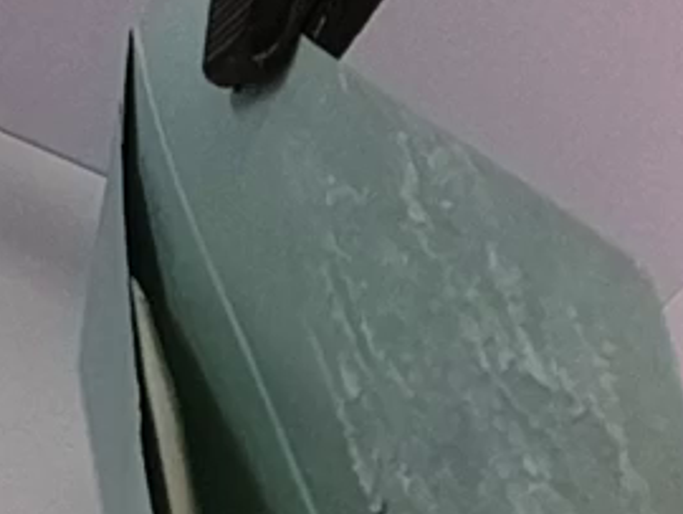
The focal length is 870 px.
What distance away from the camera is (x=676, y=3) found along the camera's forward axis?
0.576 meters

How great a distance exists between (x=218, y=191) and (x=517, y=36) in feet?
1.707

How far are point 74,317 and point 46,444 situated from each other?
0.101 m

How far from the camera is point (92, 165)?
24.22 inches

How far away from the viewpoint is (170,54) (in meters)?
0.116

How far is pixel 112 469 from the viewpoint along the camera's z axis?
436 mm

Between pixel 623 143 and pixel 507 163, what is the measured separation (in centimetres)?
9.3

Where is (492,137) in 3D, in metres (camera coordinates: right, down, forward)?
(0.111, -0.088, 0.631)

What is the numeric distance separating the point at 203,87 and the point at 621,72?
55.6cm

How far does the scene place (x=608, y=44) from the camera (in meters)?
0.593

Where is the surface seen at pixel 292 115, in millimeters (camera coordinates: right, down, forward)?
(-5, -16, 97)

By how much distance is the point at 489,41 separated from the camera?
586 mm

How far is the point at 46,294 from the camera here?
50.3 centimetres

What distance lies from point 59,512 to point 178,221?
33.5cm

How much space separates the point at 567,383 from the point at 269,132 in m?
0.045

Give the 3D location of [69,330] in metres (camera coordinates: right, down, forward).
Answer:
(-0.159, 0.042, 0.491)

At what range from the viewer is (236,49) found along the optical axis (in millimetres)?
98

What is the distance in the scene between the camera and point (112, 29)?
0.555 m
